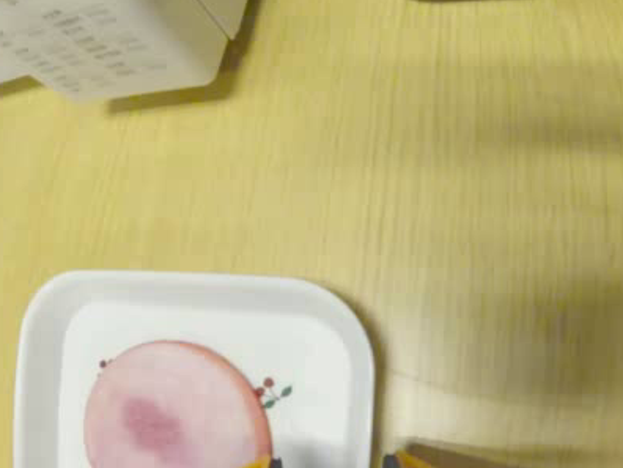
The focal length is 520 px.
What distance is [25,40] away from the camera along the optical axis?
0.161m

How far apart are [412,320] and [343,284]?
29 millimetres

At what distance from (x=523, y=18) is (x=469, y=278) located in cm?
13.1

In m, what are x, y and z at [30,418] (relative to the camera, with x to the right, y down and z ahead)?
(-0.123, 0.089, 0.183)

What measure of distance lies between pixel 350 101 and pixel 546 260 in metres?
0.103

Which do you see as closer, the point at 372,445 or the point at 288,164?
the point at 372,445

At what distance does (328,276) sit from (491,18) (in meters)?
0.144

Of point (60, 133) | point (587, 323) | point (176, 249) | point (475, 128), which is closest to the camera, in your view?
point (587, 323)

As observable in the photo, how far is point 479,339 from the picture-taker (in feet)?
0.522

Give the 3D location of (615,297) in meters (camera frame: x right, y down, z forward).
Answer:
(0.104, 0.023, 0.149)

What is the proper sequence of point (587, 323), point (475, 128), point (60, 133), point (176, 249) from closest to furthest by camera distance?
point (587, 323) < point (475, 128) < point (176, 249) < point (60, 133)

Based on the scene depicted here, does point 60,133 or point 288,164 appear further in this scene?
point 60,133

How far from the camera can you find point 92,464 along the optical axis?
0.175 meters

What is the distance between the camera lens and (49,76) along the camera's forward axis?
0.627 ft

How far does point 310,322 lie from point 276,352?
0.70 inches

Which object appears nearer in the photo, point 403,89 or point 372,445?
point 372,445

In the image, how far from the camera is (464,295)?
165 mm

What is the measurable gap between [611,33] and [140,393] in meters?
0.257

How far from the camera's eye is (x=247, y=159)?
8.07 inches

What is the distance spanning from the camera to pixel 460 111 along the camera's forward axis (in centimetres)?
18.4

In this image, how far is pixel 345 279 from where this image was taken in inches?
7.04

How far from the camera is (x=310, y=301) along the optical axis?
0.547ft

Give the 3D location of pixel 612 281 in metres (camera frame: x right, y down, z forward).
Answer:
(0.103, 0.017, 0.151)
